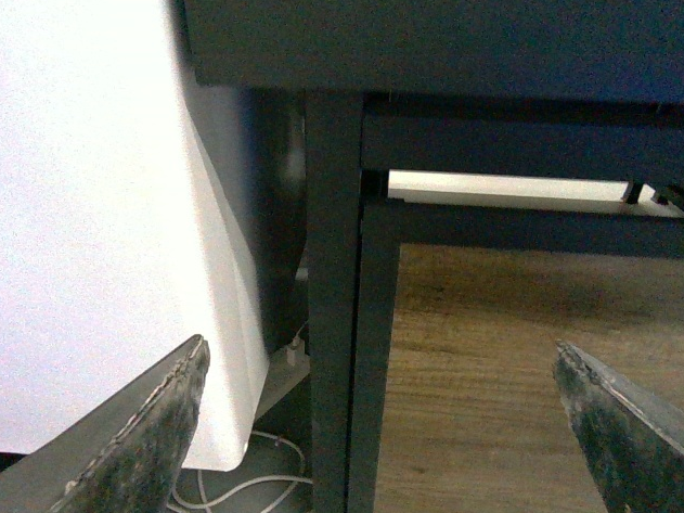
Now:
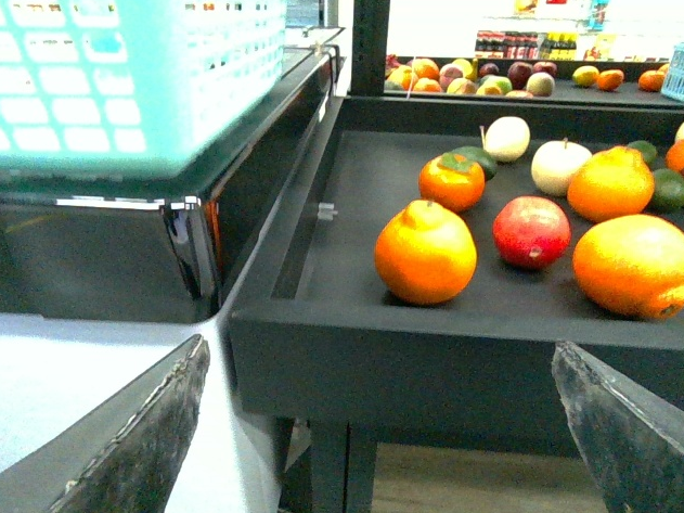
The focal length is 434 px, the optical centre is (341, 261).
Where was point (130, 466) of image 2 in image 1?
on the gripper
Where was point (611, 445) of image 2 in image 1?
on the gripper
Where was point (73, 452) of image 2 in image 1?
on the gripper
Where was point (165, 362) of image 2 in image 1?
on the gripper
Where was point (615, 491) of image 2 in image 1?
on the gripper
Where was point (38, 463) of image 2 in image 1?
on the gripper
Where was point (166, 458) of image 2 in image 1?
on the gripper
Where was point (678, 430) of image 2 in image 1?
on the gripper
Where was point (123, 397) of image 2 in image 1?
on the gripper
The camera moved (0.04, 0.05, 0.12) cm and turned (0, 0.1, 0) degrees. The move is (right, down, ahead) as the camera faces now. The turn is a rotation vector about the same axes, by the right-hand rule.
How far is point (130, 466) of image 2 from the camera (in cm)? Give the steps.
Match in image 1: it moves with the camera, so can't triangulate
Estimated depth ≈ 7.1 cm
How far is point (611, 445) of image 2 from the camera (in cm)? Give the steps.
Match in image 1: it moves with the camera, so can't triangulate
Estimated depth ≈ 8.2 cm
